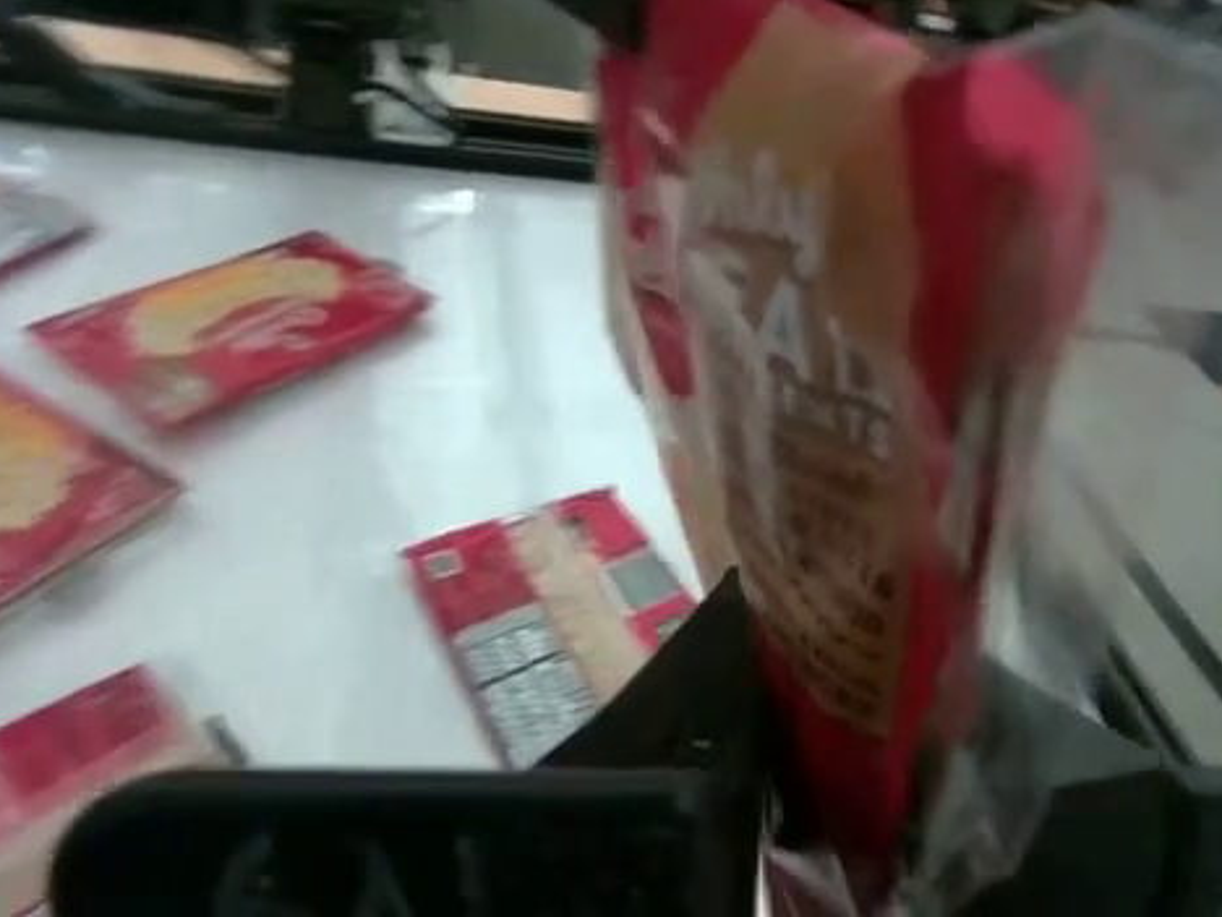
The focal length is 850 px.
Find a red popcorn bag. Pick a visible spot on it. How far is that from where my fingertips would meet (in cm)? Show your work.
Where the fingertips would meet: at (785, 598), depth ~ 10.9 cm
Red popcorn bag: at (210, 338), depth ~ 41.0 cm
Ahead = object depth - fingertip depth = 41.0 - 10.9 = 30.1 cm
Right of the fingertips ~ -25.1 cm
Down from the fingertips ~ -7.5 cm
Total distance = sqrt(ahead**2 + right**2 + down**2) = sqrt(30.1**2 + (-25.1)**2 + (-7.5)**2) = 39.9 cm
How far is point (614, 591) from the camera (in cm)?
35.9
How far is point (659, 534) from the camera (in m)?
0.407
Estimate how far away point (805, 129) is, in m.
0.062
